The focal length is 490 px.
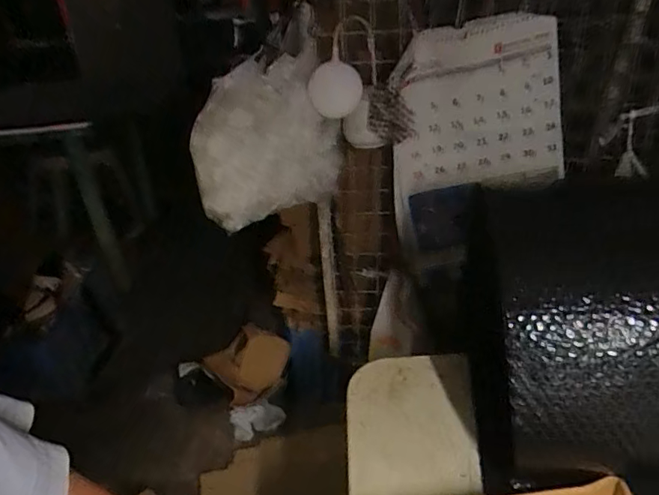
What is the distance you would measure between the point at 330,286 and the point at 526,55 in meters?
0.621

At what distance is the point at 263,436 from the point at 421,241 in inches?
27.36

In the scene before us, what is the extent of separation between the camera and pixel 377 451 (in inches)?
25.48

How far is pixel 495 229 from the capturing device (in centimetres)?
97.4

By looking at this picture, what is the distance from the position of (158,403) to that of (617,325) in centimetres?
135.6

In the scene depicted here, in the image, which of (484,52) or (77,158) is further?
(77,158)

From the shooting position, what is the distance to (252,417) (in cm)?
132.7

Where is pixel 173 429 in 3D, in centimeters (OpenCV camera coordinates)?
(-45.3, 52.7, 142.3)

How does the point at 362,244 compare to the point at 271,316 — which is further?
the point at 271,316

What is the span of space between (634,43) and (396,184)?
1.603ft

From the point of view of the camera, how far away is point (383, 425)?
68.5 centimetres

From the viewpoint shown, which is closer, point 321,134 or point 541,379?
point 541,379

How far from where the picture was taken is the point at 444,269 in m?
1.062

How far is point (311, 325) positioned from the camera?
4.259ft

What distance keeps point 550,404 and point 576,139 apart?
0.619 m

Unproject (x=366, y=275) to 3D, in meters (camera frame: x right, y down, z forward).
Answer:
(0.086, 0.065, 1.142)

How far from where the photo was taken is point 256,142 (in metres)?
0.782

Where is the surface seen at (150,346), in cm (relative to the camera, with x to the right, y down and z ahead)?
(-68.3, 37.5, 186.9)

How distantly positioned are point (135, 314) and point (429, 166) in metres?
1.447

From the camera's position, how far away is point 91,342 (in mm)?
1777

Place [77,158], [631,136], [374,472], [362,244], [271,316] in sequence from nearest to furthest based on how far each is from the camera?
1. [374,472]
2. [631,136]
3. [362,244]
4. [77,158]
5. [271,316]

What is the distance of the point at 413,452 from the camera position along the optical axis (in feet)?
2.104

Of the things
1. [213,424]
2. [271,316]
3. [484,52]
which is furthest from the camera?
[271,316]
